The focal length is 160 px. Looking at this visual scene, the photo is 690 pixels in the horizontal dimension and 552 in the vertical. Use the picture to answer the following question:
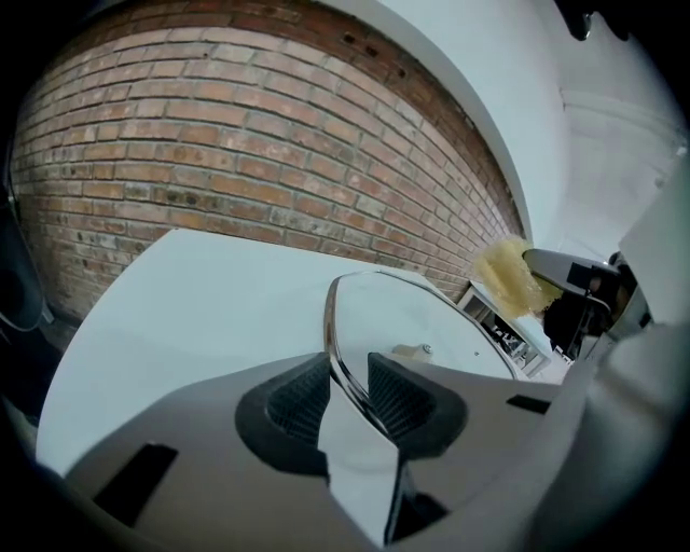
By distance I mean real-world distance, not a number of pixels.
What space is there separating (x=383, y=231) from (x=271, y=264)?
43.3 centimetres

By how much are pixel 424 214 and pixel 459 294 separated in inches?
36.76

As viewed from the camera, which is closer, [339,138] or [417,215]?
[339,138]

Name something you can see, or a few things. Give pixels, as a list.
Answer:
- sponge (507,275)
- glass (415,325)

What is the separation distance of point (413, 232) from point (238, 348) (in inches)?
27.20

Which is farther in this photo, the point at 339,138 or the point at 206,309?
the point at 339,138

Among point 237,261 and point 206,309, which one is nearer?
point 206,309

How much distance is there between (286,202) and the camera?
42.5 cm

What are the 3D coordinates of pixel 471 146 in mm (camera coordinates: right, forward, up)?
(550, 499, 564)

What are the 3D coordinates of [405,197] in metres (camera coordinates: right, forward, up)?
(0.218, 0.549, 0.280)

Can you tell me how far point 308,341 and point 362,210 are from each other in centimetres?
45.2

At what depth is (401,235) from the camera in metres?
0.637

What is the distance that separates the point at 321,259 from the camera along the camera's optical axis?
16.29 inches

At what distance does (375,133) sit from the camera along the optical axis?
0.392 meters

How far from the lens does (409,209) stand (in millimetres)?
582

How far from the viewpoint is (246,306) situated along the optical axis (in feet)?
0.657

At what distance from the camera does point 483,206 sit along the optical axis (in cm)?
72.8

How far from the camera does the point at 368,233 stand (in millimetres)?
578
